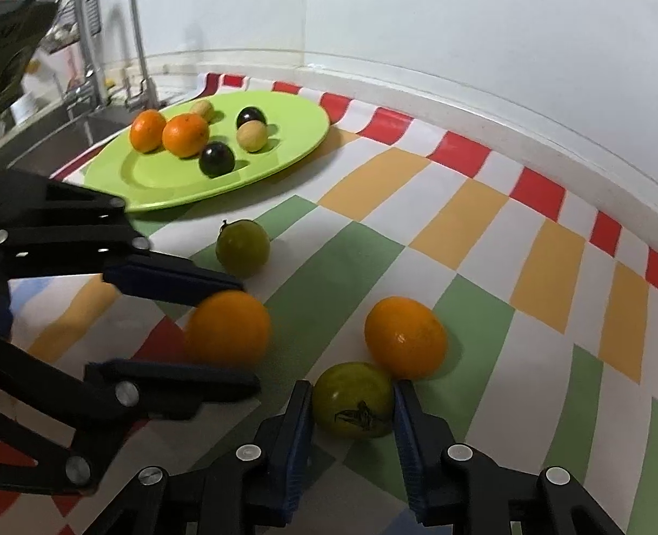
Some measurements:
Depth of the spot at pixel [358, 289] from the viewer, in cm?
16.5 cm
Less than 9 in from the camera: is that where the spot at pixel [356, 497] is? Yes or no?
Yes
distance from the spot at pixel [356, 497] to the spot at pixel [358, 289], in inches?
3.8 in
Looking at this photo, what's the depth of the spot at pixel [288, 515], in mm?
61 mm
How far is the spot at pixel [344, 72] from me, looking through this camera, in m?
0.309 m
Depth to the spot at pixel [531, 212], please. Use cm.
21.8 cm
